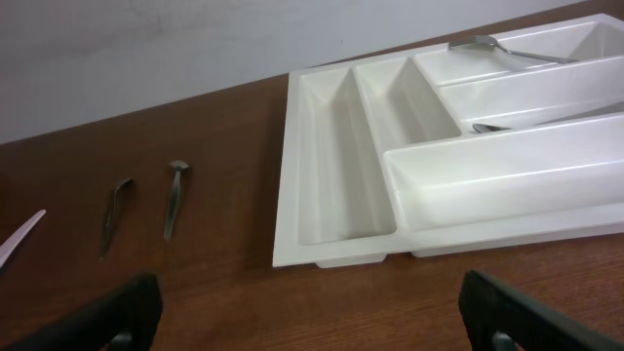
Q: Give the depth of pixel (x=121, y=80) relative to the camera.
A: ~21.6 inches
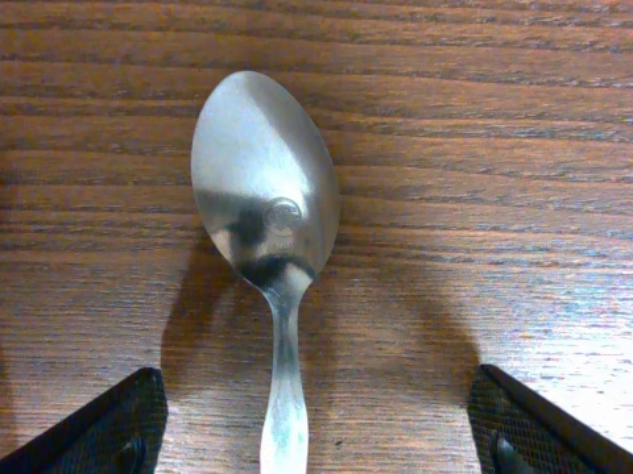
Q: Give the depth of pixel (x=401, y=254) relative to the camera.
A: ~3.6 inches
